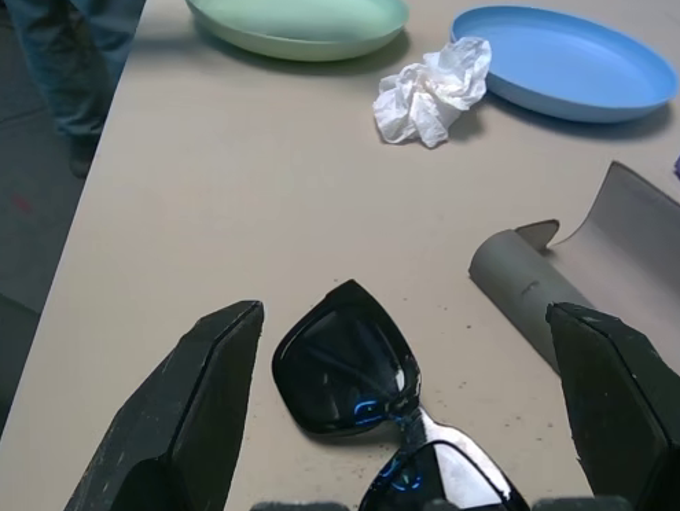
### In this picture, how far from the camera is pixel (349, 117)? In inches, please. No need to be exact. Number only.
14

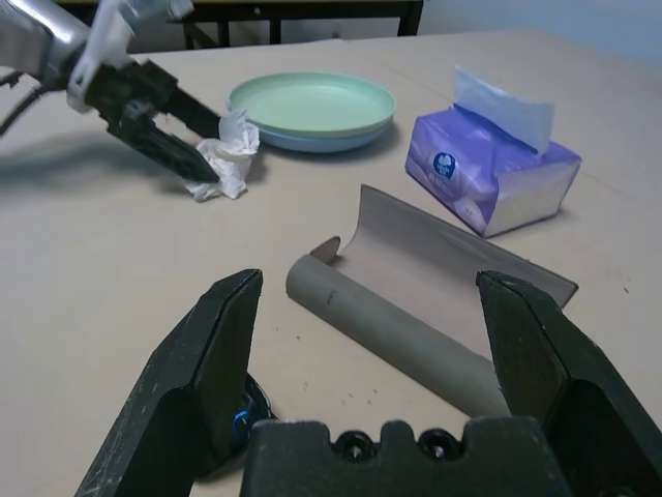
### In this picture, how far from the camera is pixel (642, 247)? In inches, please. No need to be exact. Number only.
14

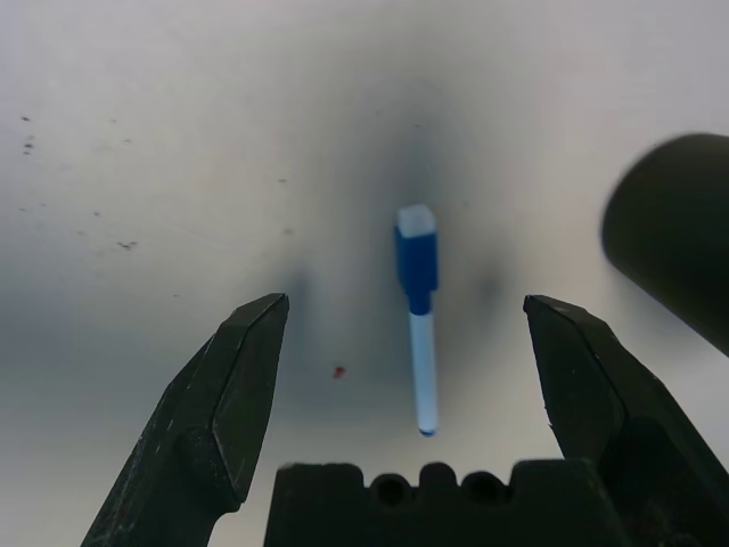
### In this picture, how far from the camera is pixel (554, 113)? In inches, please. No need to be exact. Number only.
6

